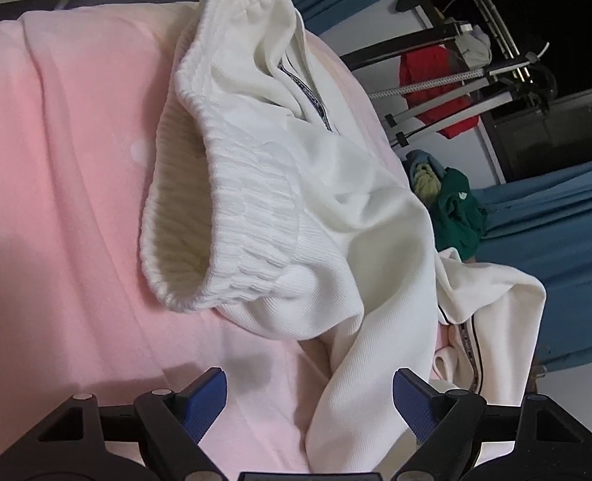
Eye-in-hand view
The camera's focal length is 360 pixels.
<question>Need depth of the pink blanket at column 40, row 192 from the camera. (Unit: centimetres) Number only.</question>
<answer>14</answer>
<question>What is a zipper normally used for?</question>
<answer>It is used to fasten and unfasten clothing or bags.</answer>
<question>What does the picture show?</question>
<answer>A cream garment with ribbed edges and a zipper lies on pink fabric in front of black gripper fingers, with more cloth in the background.</answer>
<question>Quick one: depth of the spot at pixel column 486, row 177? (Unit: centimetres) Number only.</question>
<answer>168</answer>
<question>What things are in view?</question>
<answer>Cream zip garment, pink fabric, black gripper, red, green and blue cloth</answer>
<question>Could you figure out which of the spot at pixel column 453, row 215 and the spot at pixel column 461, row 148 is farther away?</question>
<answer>spot at pixel column 461, row 148</answer>
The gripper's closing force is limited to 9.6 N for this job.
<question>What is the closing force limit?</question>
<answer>9.6 N</answer>
